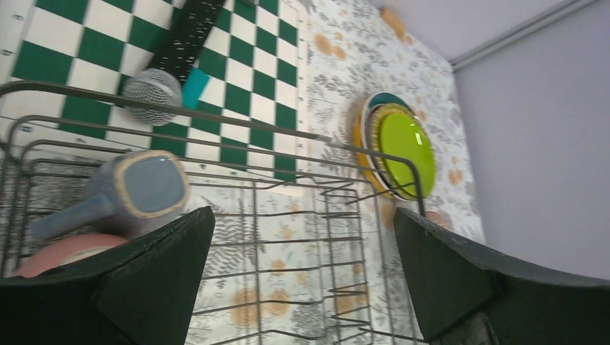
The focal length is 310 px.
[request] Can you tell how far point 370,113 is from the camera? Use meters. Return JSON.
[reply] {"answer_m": 0.515}
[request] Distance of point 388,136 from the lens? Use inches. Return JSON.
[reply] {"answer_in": 20.2}
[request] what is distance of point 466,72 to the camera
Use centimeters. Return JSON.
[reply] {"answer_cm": 86.9}
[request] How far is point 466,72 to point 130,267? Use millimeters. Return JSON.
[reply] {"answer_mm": 985}
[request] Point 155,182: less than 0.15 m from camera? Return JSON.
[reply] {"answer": false}
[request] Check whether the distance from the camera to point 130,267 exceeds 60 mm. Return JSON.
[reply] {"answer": true}
